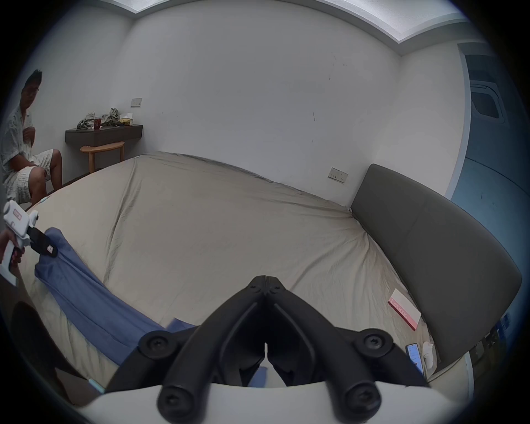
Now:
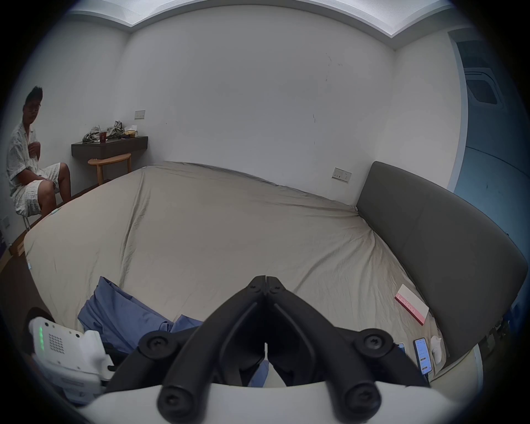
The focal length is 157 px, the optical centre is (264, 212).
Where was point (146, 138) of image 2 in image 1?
[140, 127]
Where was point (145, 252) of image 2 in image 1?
[132, 246]
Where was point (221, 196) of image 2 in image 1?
[214, 190]
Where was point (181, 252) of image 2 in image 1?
[170, 248]
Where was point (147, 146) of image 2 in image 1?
[141, 135]
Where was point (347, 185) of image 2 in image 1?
[343, 186]
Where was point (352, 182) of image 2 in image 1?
[348, 183]
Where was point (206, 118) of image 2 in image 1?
[203, 110]
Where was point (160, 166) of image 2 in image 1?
[153, 156]
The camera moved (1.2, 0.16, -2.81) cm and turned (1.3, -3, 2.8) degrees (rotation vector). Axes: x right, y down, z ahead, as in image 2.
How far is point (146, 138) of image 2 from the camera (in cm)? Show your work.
Same point in image 1: (140, 127)
Lens distortion: too large to triangulate
Depth by eye: about 124.5 cm
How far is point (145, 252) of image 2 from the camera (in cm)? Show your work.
Same point in image 1: (132, 246)
Lens distortion: too large to triangulate
Depth by eye: about 41.0 cm
